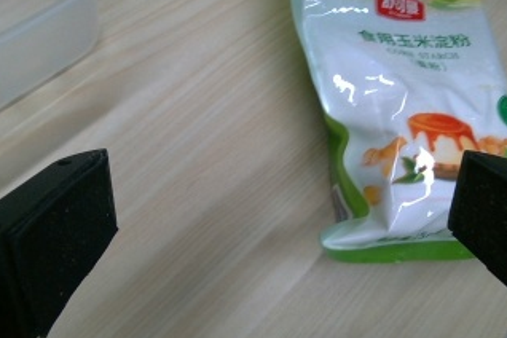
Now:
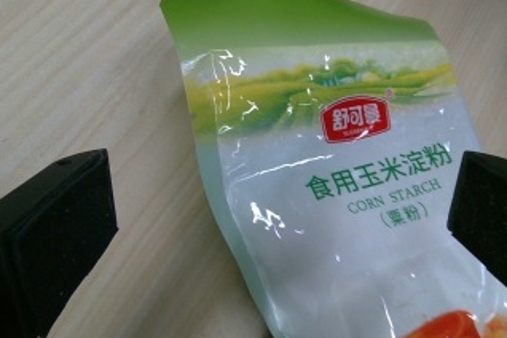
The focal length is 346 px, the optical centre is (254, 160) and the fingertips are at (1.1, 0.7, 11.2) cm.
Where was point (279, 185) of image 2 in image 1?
[340, 26]
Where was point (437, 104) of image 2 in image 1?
[463, 12]
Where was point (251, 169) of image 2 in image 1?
[322, 10]
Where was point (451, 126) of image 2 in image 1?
[473, 27]
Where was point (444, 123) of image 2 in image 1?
[467, 24]
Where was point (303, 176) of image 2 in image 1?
[357, 27]
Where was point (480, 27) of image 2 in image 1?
out of view
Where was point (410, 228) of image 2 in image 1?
[432, 72]
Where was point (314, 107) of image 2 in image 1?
out of view
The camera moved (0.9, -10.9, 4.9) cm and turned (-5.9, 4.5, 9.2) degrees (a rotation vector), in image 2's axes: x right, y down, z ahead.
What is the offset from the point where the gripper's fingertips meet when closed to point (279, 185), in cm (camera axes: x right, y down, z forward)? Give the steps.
Match in image 1: (340, 26)
Lens distortion: small
Without the rotation = (340, 26) rotated by (5.9, -4.5, -9.2) degrees = (289, -25)
Parallax in y = -25 - 185 = -210 px
Pixels from centre = -25 - 160 = -185 px
Depth = (focal length × move down - pixels from centre × move ahead) / parallax = (346 × (-10.9) - (-185) × 4.9) / (-210) = (-3771.4 - (-906.5)) / (-210) = -2864.9 / (-210) = 13.6 cm
Right of the camera = (x - centre x) × depth / focal length = (279 - 254) × 13.6 / 346 = 1.0 cm
Down from the camera = (y - centre y) × depth / focal length = (185 - 160) × 13.6 / 346 = 1.0 cm
Offset = (right, down, depth) - fingertips = (1.0, 1.0, 13.6) - (1.1, 0.7, 11.2) = (-0.1, 0.3, 2.4) cm
Between the fingers? no
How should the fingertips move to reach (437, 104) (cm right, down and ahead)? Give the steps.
Match in image 1: (463, 12)
Lens distortion: small
Without the rotation = (463, 12) rotated by (5.9, -4.5, -9.2) degrees = (409, -55)
Parallax in y = -55 - 104 = -159 px
Pixels from centre = -55 - 160 = -215 px
Depth = (focal length × move down - pixels from centre × move ahead) / parallax = (346 × (-10.9) - (-215) × 4.9) / (-159) = (-3771.4 - (-1053.5)) / (-159) = -2717.9 / (-159) = 17.1 cm
Right of the camera = (x - centre x) × depth / focal length = (437 - 254) × 17.1 / 346 = 9.0 cm
Down from the camera = (y - centre y) × depth / focal length = (104 - 160) × 17.1 / 346 = -2.8 cm
Offset = (right, down, depth) - fingertips = (9.0, -2.8, 17.1) - (1.1, 0.7, 11.2) = (7.9, -3.5, 5.9) cm
Between the fingers? no
